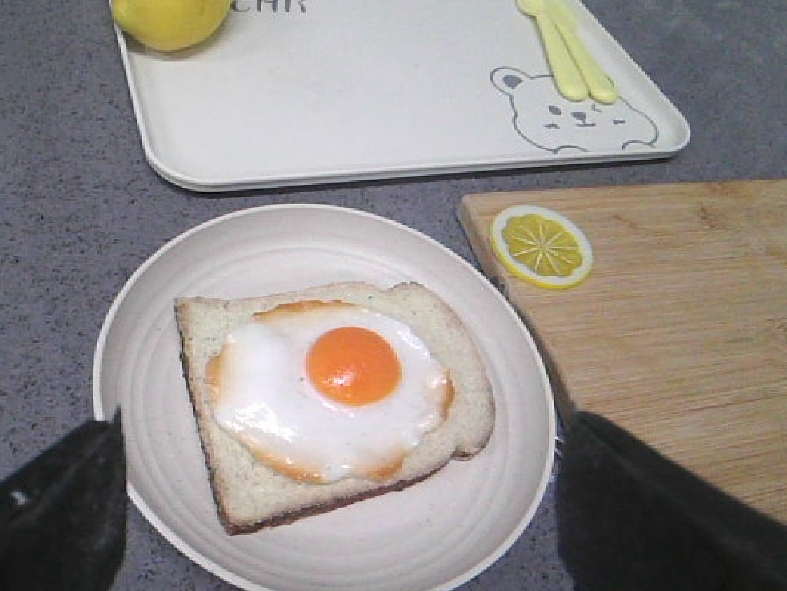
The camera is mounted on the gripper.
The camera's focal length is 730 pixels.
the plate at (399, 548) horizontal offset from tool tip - Right 3cm
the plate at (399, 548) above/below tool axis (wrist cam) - Down 13cm
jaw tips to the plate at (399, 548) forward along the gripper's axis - 14cm
